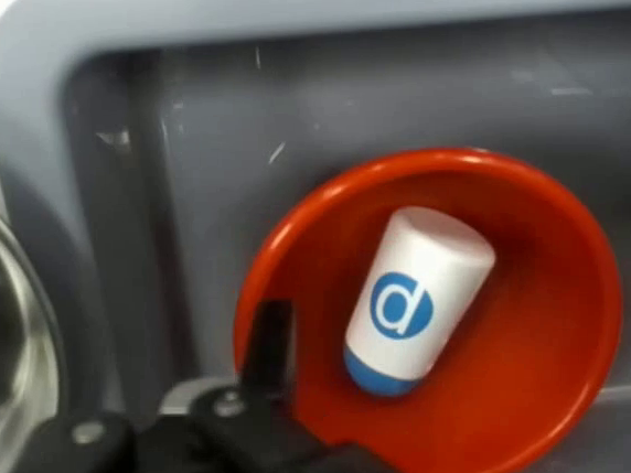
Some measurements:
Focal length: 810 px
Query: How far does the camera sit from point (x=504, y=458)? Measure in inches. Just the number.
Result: 9.5
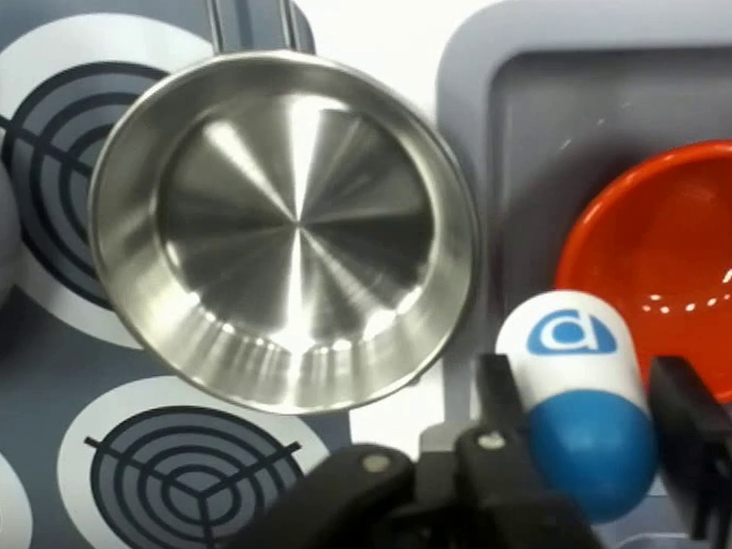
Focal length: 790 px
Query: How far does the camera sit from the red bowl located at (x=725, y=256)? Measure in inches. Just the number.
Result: 12.3
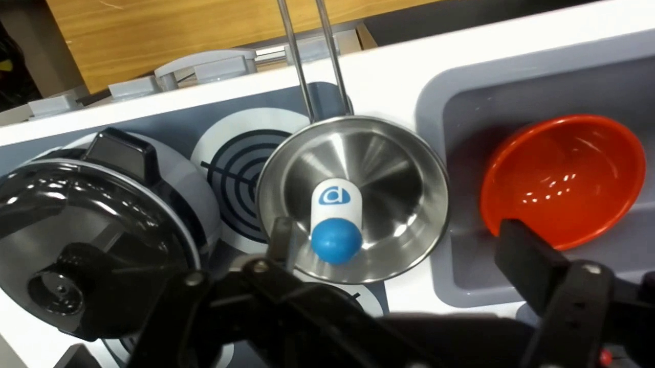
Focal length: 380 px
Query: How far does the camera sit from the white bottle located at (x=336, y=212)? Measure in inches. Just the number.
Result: 8.4
